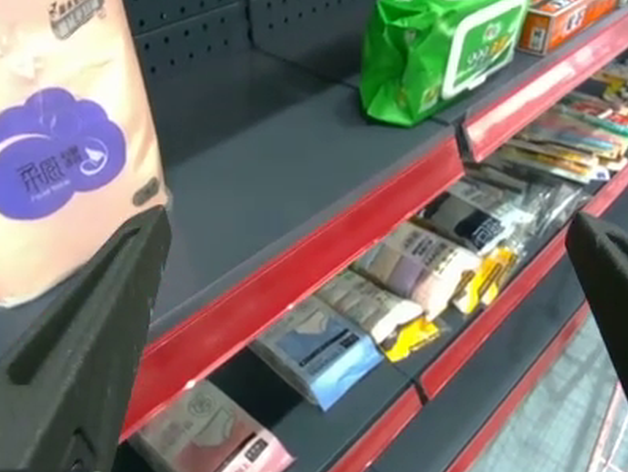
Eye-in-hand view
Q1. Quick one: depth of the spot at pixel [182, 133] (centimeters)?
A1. It's 48.8 cm away.

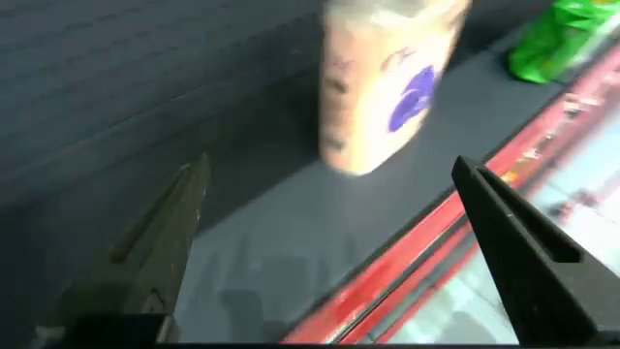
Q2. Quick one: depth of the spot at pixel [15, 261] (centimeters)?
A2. It's 32.5 cm away.

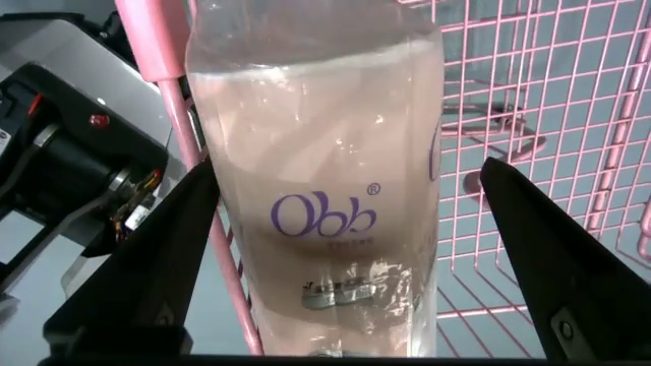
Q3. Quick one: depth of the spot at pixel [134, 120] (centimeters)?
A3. It's 56.2 cm away.

